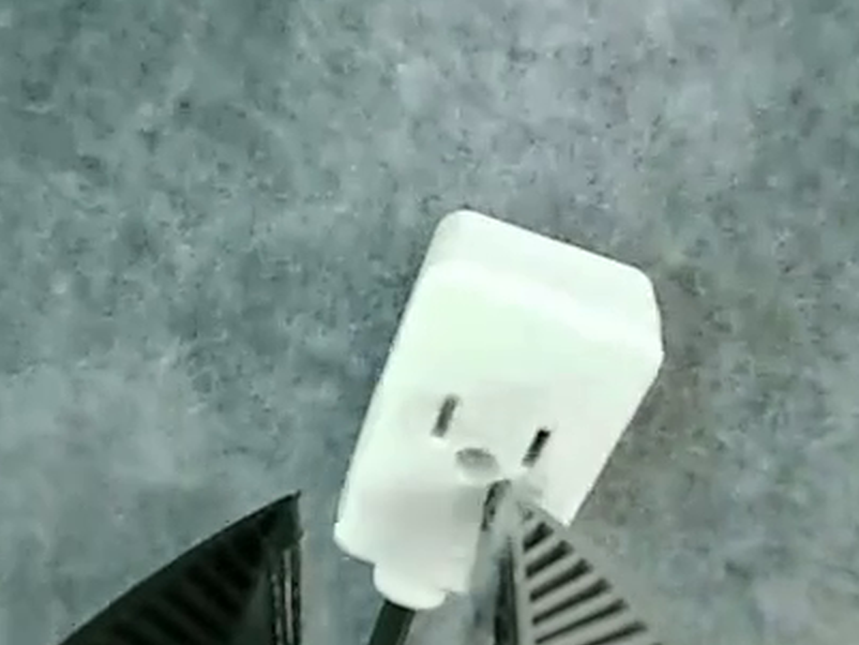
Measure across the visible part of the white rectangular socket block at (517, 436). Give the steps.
Actual span ≈ 3.0 cm
Endpoints: (377, 384), (600, 467)
Span in the image = √((600 - 377)² + (467 - 384)²) = 238 px
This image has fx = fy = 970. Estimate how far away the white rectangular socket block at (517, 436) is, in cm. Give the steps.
Distance from the camera = focal length · actual span / span in the image = 970 · 3.0 / 238 = 12.2 cm
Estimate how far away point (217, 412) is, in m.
0.145
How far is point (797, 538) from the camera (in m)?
0.147
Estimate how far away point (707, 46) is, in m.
0.122
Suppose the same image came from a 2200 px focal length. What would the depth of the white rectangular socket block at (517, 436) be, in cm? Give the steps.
Distance from the camera = focal length · actual span / span in the image = 2200 · 3.0 / 238 = 27.7 cm
